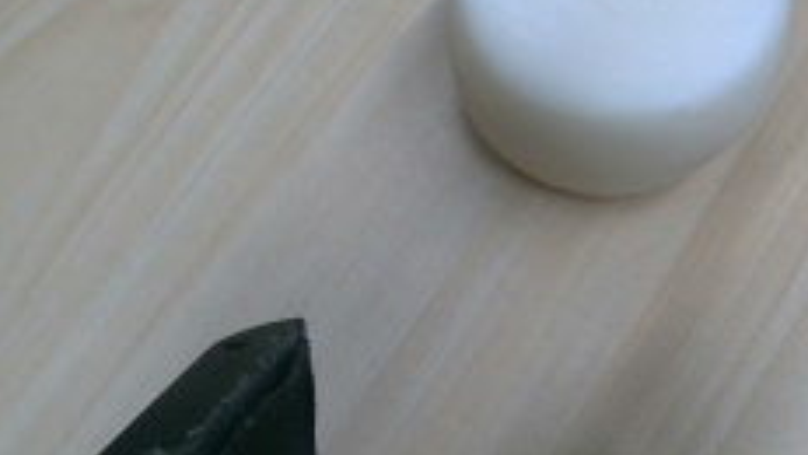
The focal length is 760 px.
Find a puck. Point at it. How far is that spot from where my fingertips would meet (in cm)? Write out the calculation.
Where the fingertips would meet: at (583, 362), depth ≈ 11.2 cm
Puck: at (620, 40), depth ≈ 13.4 cm
Ahead = object depth - fingertip depth = 13.4 - 11.2 = 2.2 cm
Right of the fingertips ≈ 0.9 cm
Down from the fingertips ≈ -5.6 cm
Distance = sqrt(ahead^2 + right^2 + down^2) = sqrt(2.2^2 + 0.9^2 + (-5.6)^2) = 6.1 cm
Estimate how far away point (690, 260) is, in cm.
15.8
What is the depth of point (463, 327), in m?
0.156
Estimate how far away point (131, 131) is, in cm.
16.9
